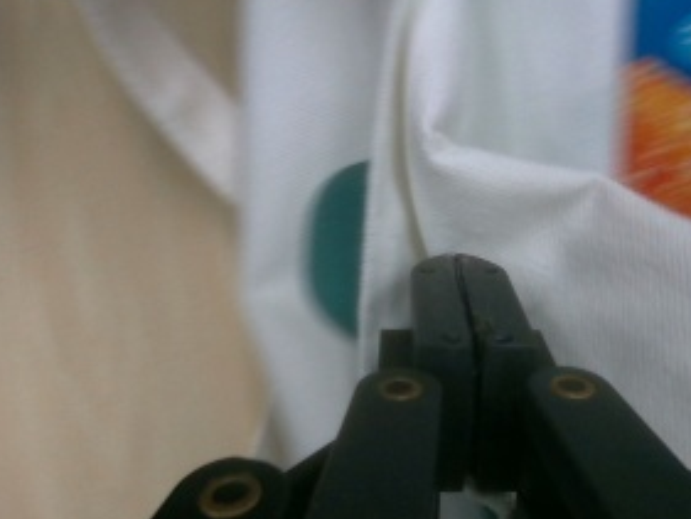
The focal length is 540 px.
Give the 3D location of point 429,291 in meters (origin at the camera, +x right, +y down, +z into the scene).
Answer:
(0.015, 0.006, 0.091)

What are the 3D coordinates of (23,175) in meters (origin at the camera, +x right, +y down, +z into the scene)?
(-0.120, -0.031, 0.214)

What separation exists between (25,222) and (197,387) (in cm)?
9.3

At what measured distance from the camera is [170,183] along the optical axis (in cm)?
20.4

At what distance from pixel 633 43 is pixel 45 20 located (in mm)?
233

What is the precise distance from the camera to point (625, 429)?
2.28 inches

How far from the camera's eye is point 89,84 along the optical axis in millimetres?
224

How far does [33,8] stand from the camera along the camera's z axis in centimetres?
24.0

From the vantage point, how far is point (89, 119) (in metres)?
0.219

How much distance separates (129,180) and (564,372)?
0.181 m

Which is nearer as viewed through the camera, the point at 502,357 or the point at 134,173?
the point at 502,357

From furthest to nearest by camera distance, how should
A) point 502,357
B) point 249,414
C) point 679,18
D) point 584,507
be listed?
1. point 249,414
2. point 679,18
3. point 502,357
4. point 584,507

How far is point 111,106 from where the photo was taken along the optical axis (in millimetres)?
219

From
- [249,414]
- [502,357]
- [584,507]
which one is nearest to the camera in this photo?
[584,507]

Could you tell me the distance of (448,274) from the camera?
9.7 centimetres

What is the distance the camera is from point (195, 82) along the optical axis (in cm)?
21.6

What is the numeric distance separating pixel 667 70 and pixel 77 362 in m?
0.191

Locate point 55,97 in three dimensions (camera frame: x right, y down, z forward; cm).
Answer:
(-11.4, -6.4, 22.4)

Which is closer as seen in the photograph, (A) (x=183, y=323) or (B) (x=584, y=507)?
(B) (x=584, y=507)

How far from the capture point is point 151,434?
0.578ft

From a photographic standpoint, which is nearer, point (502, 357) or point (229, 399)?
point (502, 357)

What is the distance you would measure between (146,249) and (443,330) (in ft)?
0.479

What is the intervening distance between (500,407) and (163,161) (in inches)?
6.72
